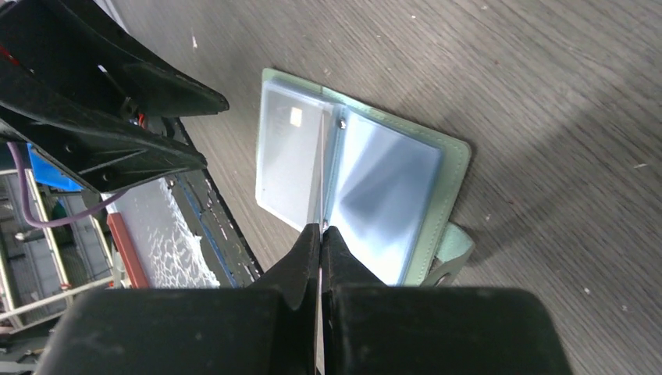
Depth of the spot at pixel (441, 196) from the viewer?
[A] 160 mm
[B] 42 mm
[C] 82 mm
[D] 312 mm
[A] 160 mm

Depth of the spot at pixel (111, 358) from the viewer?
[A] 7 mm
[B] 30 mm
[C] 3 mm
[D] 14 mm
[B] 30 mm

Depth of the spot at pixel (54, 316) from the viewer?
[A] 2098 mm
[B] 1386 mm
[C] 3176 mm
[C] 3176 mm

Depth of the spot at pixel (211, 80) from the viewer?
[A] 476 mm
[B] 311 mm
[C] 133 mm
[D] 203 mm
[B] 311 mm

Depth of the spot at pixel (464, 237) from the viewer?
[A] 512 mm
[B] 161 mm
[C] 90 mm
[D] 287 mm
[B] 161 mm

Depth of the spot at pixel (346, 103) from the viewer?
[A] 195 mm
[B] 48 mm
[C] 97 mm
[A] 195 mm

